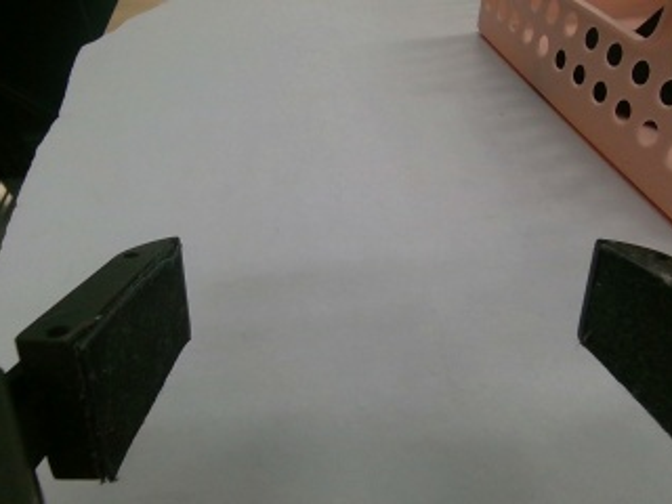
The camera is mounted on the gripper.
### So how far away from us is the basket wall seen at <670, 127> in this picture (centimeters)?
16.1 centimeters

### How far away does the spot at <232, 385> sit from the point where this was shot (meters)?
0.129 meters

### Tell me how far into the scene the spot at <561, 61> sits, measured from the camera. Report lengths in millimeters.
217 millimeters

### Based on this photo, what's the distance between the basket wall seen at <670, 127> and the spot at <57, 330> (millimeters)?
194 millimeters

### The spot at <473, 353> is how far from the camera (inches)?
5.3 inches

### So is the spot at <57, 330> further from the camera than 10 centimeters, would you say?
nope

